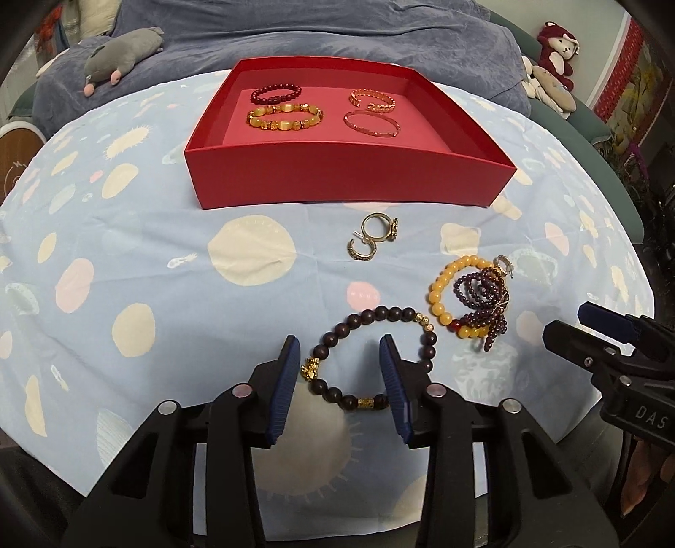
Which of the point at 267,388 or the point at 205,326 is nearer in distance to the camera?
the point at 267,388

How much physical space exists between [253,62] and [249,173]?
9.34 inches

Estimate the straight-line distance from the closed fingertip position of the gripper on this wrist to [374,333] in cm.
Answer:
2.0

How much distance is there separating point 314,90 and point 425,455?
0.386 metres

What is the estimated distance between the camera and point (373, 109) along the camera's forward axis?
263mm

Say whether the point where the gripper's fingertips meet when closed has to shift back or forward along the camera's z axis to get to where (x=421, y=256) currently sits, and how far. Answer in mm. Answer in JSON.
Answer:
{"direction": "forward", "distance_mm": 34}

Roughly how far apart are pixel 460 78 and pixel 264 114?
966mm

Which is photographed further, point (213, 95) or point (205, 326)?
point (213, 95)

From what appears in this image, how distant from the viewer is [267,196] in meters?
0.160

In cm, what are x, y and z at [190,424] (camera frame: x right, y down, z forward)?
(-4.9, 4.9, 6.4)

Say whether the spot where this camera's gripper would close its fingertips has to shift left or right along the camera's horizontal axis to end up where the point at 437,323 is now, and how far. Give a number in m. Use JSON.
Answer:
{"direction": "right", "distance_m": 0.058}

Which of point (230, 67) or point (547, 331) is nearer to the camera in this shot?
point (547, 331)

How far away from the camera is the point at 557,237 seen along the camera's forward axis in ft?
0.685

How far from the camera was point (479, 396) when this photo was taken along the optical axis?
12.1 centimetres

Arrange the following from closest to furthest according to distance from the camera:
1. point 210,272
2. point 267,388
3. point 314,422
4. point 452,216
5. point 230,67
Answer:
point 267,388 → point 314,422 → point 210,272 → point 452,216 → point 230,67

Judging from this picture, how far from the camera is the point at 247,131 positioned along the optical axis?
21.1cm

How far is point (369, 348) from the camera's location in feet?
0.427

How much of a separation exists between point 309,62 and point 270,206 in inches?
9.69

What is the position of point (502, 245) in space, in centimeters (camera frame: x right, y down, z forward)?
(13.5, -2.4, 18.3)

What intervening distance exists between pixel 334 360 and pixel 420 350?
0.047 m

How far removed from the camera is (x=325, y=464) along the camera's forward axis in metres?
0.098

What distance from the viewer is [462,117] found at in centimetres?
21.2

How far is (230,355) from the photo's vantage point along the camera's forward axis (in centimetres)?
11.8

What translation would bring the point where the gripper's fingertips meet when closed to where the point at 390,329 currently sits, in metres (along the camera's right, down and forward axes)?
(0.028, -0.005, 0.006)

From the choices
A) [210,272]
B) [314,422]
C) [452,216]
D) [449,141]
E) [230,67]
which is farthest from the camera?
[230,67]

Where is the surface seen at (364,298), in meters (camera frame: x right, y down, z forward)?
(0.015, 0.014, 0.144)

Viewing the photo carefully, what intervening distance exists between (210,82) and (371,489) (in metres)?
0.501
